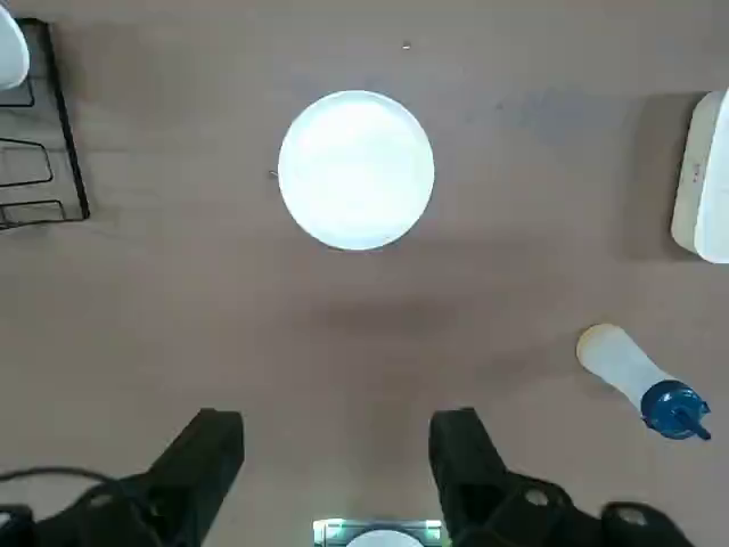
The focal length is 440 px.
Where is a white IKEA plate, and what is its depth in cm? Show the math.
Position in the image: (355, 169)
Edges: (356, 90), (356, 250)
Size in the image = 250 − 90 = 160 px
Real size ≈ 18.5 cm
Depth = focal length × real size ÷ size in the image = 440 × 18.5 ÷ 160 = 50.9 cm
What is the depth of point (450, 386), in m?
0.61
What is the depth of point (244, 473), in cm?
65.8
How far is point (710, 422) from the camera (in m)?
0.62
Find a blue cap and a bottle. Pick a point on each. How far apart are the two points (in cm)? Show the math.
Blue cap: at (674, 409), depth ≈ 43.8 cm
Bottle: at (628, 368), depth ≈ 49.4 cm
Offset in the image plane ≈ 3.3 cm
Depth offset = 49.4 − 43.8 = 5.6 cm
Straight-line distance = √(offset in the image plane² + depth offset²) = √(3.3² + 5.6²) = 6.5 cm
